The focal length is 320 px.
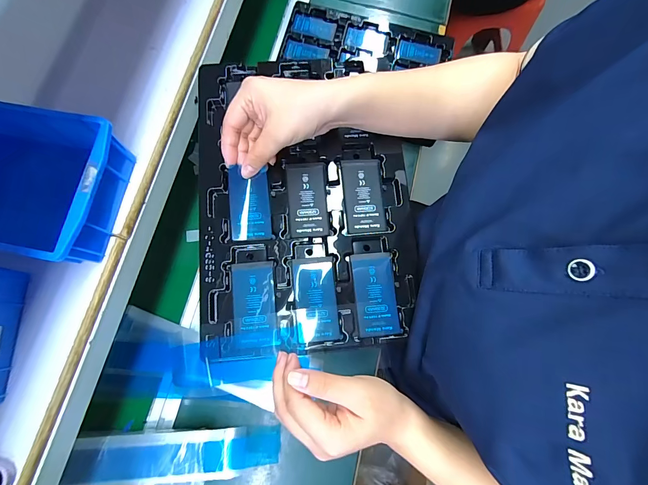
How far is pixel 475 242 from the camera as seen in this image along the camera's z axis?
223 mm

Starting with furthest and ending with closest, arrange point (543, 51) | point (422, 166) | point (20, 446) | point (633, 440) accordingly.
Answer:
point (422, 166) > point (20, 446) > point (543, 51) > point (633, 440)

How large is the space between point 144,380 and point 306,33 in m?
0.693

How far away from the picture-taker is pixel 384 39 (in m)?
0.634

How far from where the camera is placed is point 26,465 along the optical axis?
0.284 meters

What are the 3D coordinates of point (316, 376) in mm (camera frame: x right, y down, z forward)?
(-6, 108, 258)

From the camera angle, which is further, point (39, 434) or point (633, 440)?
point (39, 434)

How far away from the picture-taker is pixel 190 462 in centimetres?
46.3

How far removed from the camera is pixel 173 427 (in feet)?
1.612

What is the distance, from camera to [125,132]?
72.8 centimetres

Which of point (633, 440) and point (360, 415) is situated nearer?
point (633, 440)

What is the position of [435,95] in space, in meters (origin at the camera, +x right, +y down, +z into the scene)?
(0.109, -0.145, 0.313)

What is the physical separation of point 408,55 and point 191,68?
44.5 centimetres

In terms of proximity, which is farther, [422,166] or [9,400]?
[422,166]

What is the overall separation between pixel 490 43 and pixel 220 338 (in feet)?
5.412

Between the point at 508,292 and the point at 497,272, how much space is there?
0.014m

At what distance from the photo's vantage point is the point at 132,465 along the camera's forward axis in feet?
1.512

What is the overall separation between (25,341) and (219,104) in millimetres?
315

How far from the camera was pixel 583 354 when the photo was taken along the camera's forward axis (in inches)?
6.60

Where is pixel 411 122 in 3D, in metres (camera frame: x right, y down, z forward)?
(0.092, -0.127, 0.336)

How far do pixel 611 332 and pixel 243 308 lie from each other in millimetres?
280

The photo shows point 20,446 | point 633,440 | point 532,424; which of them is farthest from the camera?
point 20,446

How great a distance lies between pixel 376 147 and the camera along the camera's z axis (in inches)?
15.66
